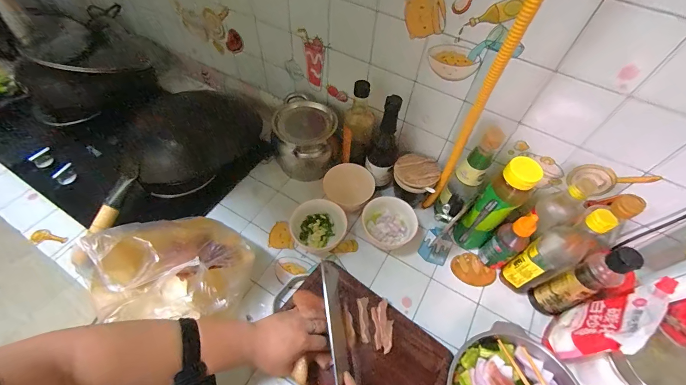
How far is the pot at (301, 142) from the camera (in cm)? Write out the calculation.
Endpoints: (303, 92), (303, 181)
Real size ~ 21.4 cm
Apparent size = 181 - 92 = 89 px
Focal length ~ 300 px
Depth = focal length * real size / apparent size = 300 * 21.4 / 89 = 72.1 cm
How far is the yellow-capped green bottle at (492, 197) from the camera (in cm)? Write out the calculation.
Endpoints: (536, 161), (458, 245)
Real size ~ 21.9 cm
Apparent size = sqrt((536 - 458)**2 + (245 - 161)**2) = 115 px
Depth = focal length * real size / apparent size = 300 * 21.9 / 115 = 57.1 cm
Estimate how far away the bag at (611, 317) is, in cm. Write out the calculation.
Endpoints: (544, 333), (679, 287)
Real size ~ 22.7 cm
Apparent size = sqrt((679 - 544)**2 + (333 - 287)**2) = 143 px
Depth = focal length * real size / apparent size = 300 * 22.7 / 143 = 47.6 cm
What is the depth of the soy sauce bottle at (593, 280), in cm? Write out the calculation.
Endpoints: (531, 305), (640, 253)
Real size ~ 20.6 cm
Apparent size = sqrt((640 - 531)**2 + (305 - 253)**2) = 121 px
Depth = focal length * real size / apparent size = 300 * 20.6 / 121 = 51.1 cm
